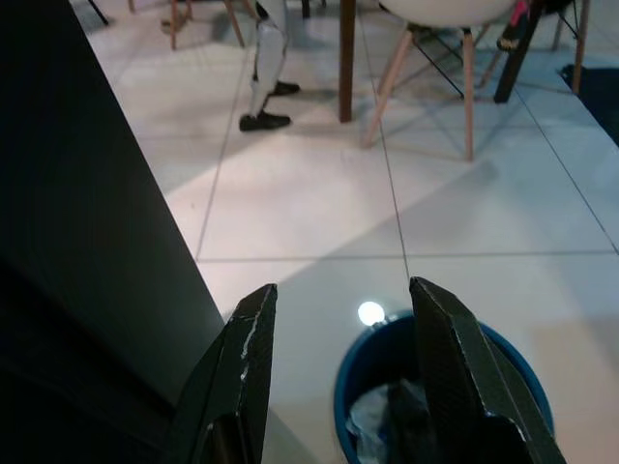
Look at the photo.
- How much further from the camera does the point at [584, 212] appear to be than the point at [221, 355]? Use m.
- The point at [584, 212] is 1.00 m farther back.
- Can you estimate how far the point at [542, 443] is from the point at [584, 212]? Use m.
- Roughly 1.25 m.
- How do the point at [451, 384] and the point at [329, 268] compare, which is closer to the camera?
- The point at [451, 384] sits closer.
